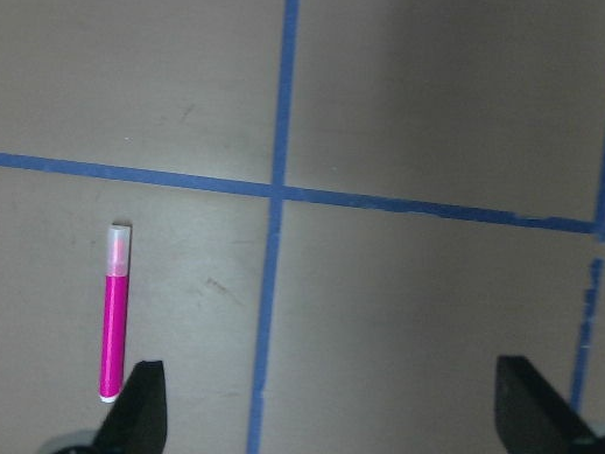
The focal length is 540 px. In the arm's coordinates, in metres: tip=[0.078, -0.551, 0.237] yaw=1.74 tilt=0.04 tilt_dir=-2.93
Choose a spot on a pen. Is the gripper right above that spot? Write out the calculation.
Pen: at (114, 313)
Spot straight below the gripper: (305, 230)
Offset right in the image ≈ -0.143 m
Offset up in the image ≈ -0.057 m
Image right, in the arm's axes = (cos(yaw), sin(yaw)) = (cos(1.74), sin(1.74)) = (-0.168, 0.986)
Image up, in the arm's axes = (-sin(yaw), cos(yaw)) = (-0.986, -0.168)
Move = offset right × image right + offset up × image up = -0.143 × (-0.168, 0.986) + (-0.057) × (-0.986, -0.168) = (0.080, -0.131) m
New position = tip + move = (0.078, -0.551) + (0.080, -0.131) = (0.158, -0.682) m
Length of the move = √(0.080² + (-0.131)²) = 0.153 m
Lined up (within 0.02 m)? 0.153 ≥ 0.02, so no
